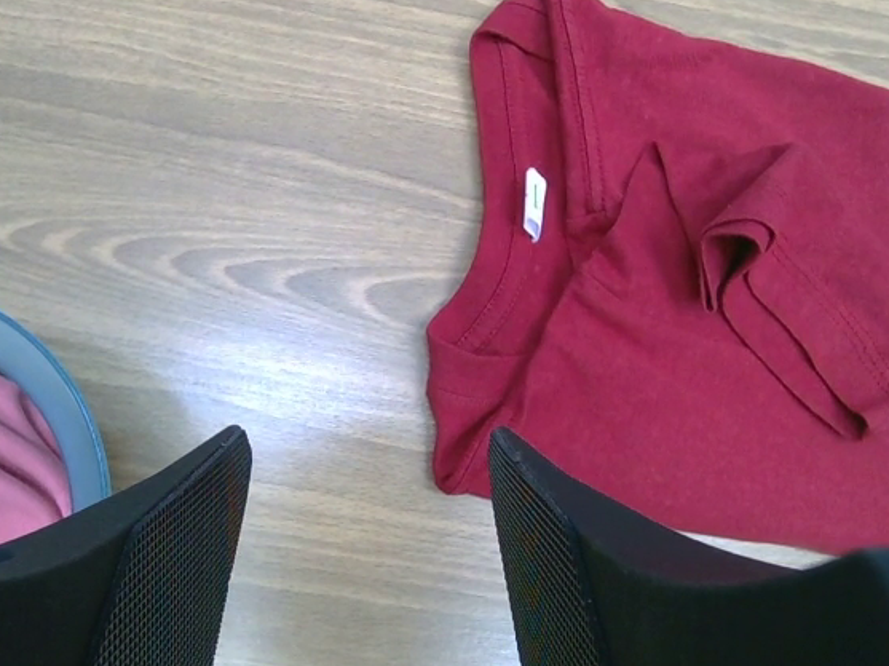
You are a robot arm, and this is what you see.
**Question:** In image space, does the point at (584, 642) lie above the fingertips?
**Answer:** no

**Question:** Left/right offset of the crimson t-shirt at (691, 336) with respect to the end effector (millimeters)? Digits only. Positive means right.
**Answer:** 142

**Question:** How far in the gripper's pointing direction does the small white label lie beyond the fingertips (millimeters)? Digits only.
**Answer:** 159

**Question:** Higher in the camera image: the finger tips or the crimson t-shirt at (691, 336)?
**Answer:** the crimson t-shirt at (691, 336)

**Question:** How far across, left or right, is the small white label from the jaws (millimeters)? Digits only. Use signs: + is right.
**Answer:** 70

